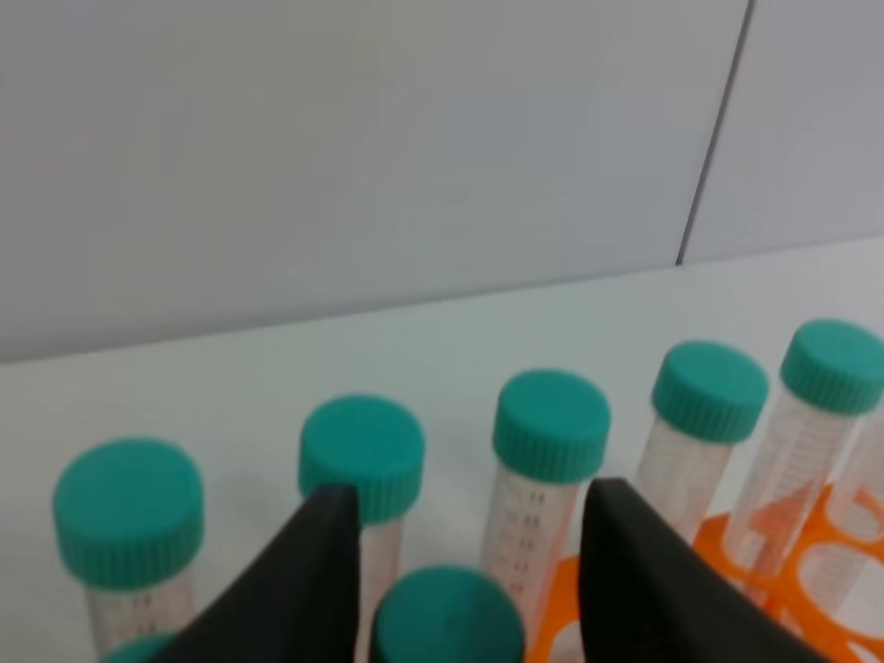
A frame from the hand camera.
<question>Sideways distance, fingertips to the test tube @ (448, 615) in mm?</question>
<answer>Just about 4 millimetres left.</answer>
<question>How far away from the viewer does the test tube @ (448, 615) sit in mm?</question>
<answer>Estimated at 90 millimetres.</answer>
